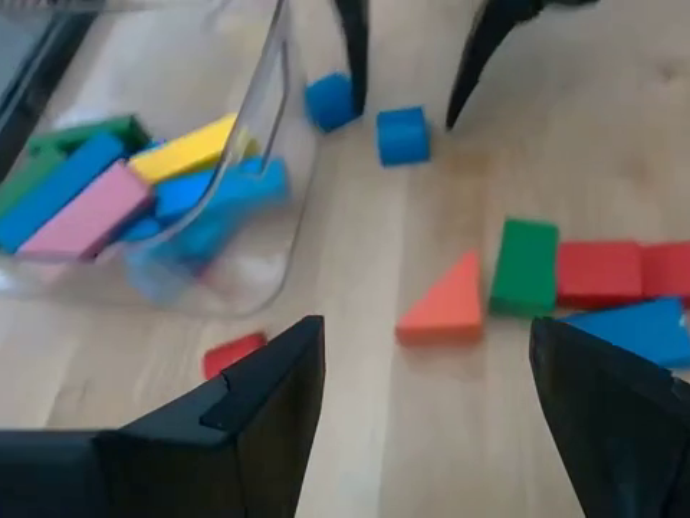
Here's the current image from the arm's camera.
**Question:** If the image were cropped to keep only x >= width / 2, would the green block at (523, 272) be cut out?
**Answer:** No.

**Question:** Scanning the photo bottom row first and moving up, which gets encountered earlier, the green block at (523, 272) or the blue block at (99, 151)?
**Answer:** The green block.

**Question:** In a photo editor, should I drag the green block at (523, 272) left or right to bring it horizontally closer to the blue block at (99, 151)?
**Answer:** Left.

**Question:** From the camera's view, the space between the red block at (598, 264) and the blue block at (99, 151) lies on which side of the red block at (598, 264), right or left?
**Answer:** Left.

**Question:** If the items were listed from top to bottom as they appear in the image, would the red block at (598, 264) come before the blue block at (99, 151)?
**Answer:** No.

